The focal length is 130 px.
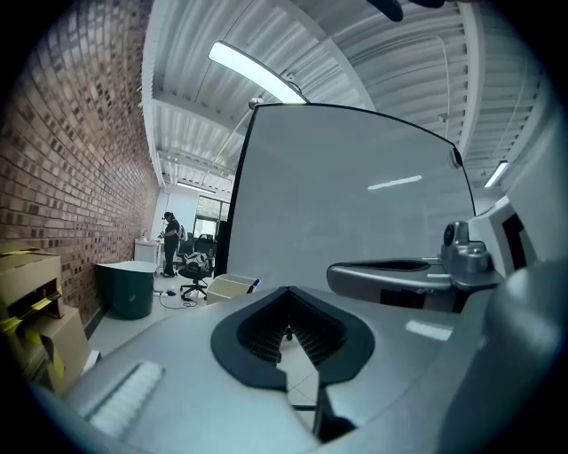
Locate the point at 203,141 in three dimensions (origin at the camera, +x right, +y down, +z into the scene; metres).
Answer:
(-1.690, -1.740, 2.278)

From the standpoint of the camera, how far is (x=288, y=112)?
1.601 feet

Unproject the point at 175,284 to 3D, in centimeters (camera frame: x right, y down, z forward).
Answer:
(-233.8, 127.8, 225.1)

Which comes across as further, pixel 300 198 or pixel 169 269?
pixel 169 269

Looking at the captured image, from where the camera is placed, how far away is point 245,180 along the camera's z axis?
1.448 feet

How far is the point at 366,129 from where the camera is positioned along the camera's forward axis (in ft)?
1.461

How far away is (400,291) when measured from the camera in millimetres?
59

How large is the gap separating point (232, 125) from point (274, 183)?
7.169 feet

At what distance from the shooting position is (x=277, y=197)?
42.1 centimetres

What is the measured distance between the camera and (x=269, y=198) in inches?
16.65

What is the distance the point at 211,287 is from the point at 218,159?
11.328 ft

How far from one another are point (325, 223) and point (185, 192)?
177.63 inches

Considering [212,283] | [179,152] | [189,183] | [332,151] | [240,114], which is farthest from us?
[189,183]

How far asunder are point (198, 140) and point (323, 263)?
3.260m

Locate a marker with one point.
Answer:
(254, 285)

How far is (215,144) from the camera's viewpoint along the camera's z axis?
2415mm

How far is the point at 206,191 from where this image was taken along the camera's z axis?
3.548m

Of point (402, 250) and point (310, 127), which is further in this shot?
point (310, 127)
